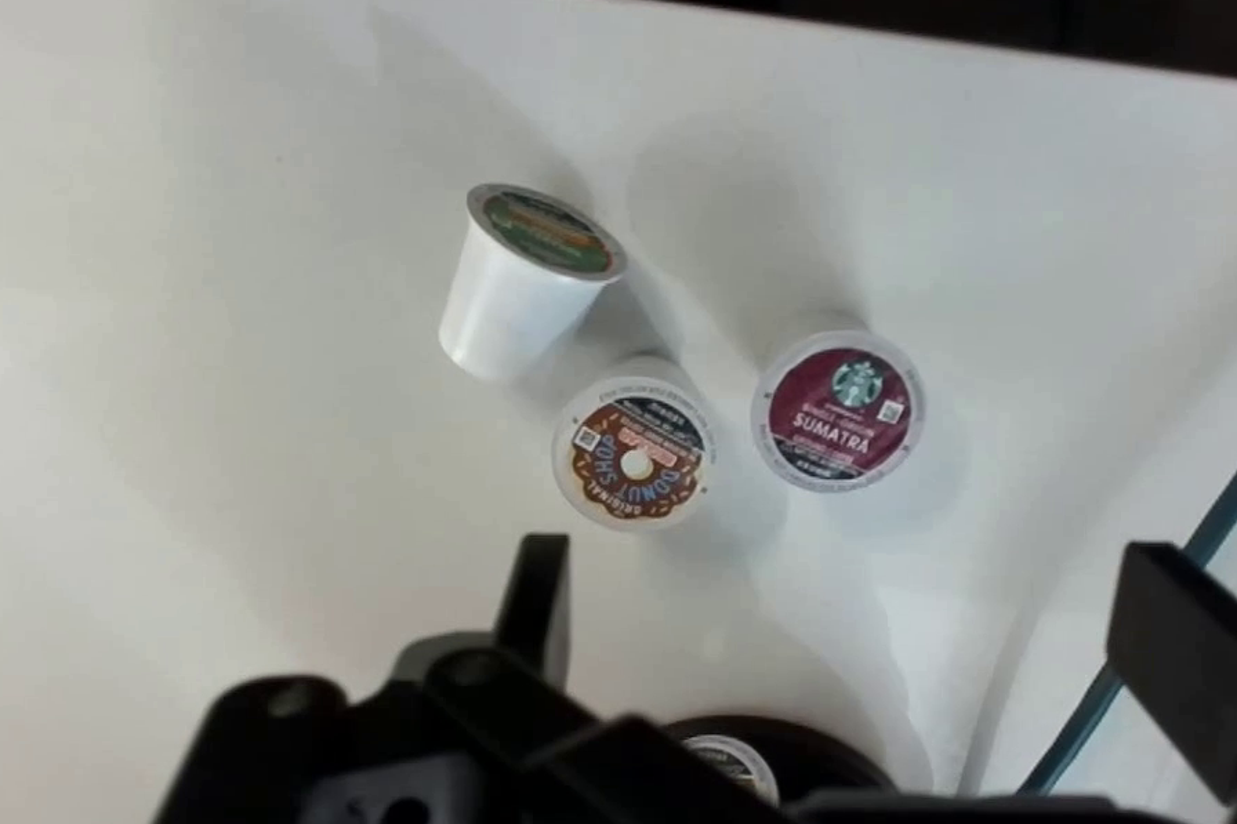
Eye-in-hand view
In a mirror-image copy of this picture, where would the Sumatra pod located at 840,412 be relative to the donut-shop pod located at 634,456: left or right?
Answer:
Left
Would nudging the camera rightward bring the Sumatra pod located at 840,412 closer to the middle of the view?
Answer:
Yes
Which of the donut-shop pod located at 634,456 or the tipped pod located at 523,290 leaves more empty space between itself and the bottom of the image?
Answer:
The tipped pod
